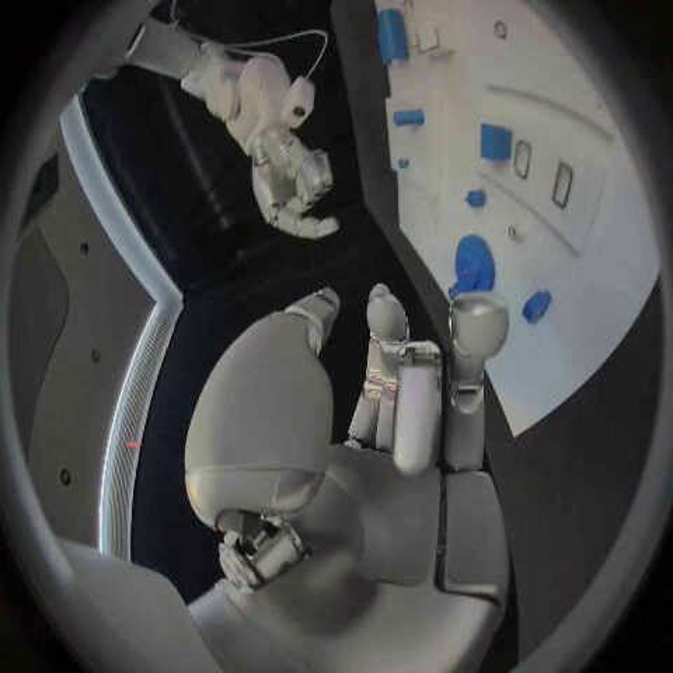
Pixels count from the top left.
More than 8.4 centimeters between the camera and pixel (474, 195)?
Yep.

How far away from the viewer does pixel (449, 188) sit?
17.7 centimeters.

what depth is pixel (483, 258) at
15.1 centimeters.

